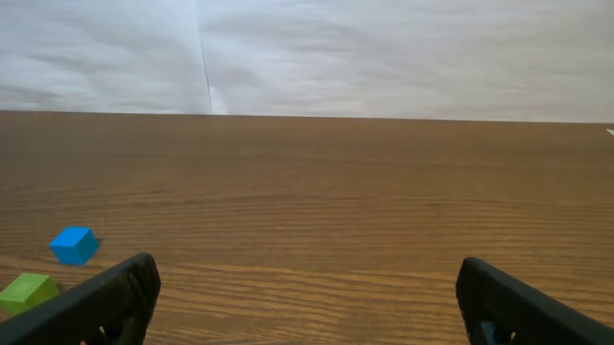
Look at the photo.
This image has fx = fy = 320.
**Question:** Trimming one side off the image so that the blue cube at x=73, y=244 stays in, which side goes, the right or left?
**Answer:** right

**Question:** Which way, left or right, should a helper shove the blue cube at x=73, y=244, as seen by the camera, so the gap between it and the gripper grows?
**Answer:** left

